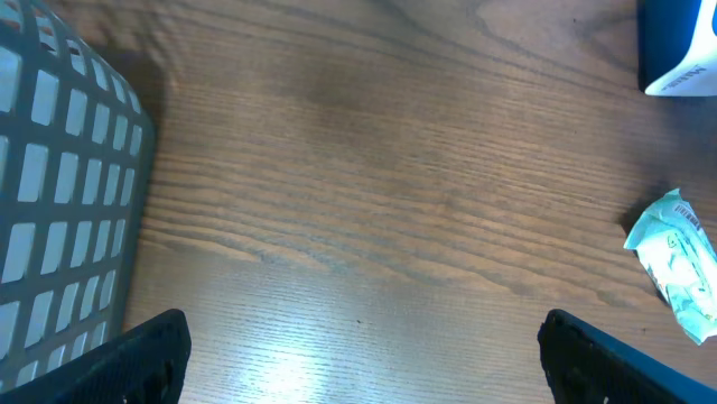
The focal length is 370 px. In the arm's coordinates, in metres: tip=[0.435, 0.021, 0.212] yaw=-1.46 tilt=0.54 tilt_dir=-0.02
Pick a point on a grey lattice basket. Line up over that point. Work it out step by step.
Grey lattice basket: at (75, 128)
Where the gripper would land: (339, 262)
Offset right in the image ≈ -0.141 m
Offset up in the image ≈ 0.079 m
Image right, in the arm's axes = (cos(yaw), sin(yaw)) = (cos(-1.46), sin(-1.46)) = (0.111, -0.994)
Image up, in the arm's axes = (-sin(yaw), cos(yaw)) = (0.994, 0.111)
Move = offset right × image right + offset up × image up = -0.141 × (0.111, -0.994) + 0.079 × (0.994, 0.111) = (0.063, 0.149) m
Target = tip + move = (0.435, 0.021) + (0.063, 0.149) = (0.498, 0.170) m
Length of the move = √(0.063² + 0.149²) = 0.162 m
Lined up before the move (within 0.02 m)? 0.162 ≥ 0.02, so no
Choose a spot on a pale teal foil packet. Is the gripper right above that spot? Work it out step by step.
Pale teal foil packet: at (668, 240)
Where the gripper would land: (339, 262)
Offset right in the image ≈ 0.271 m
Offset up in the image ≈ 0.021 m
Image right, in the arm's axes = (cos(yaw), sin(yaw)) = (cos(-1.46), sin(-1.46)) = (0.111, -0.994)
Image up, in the arm's axes = (-sin(yaw), cos(yaw)) = (0.994, 0.111)
Move = offset right × image right + offset up × image up = 0.271 × (0.111, -0.994) + 0.021 × (0.994, 0.111) = (0.051, -0.267) m
Target = tip + move = (0.435, 0.021) + (0.051, -0.267) = (0.486, -0.246) m
Length of the move = √(0.051² + (-0.267)²) = 0.272 m
Lined up (within 0.02 m)? 0.272 ≥ 0.02, so no
